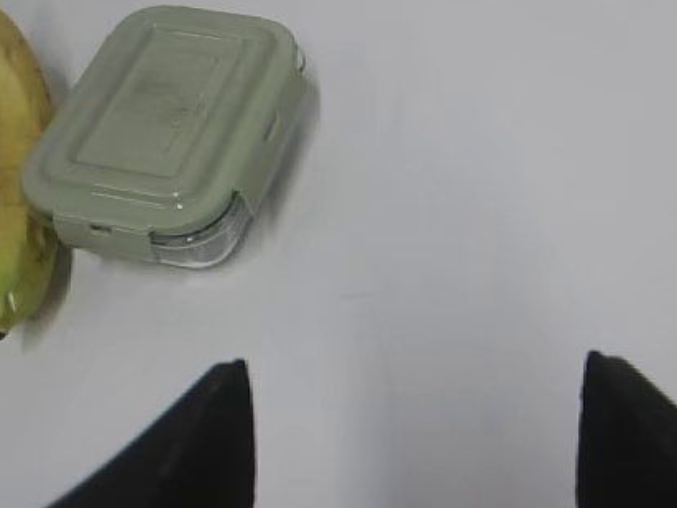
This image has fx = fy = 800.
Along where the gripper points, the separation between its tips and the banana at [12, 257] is 0.234 m.
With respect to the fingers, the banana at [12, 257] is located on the left.
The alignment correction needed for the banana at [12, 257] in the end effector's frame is 0.175 m to the left and 0.081 m down.
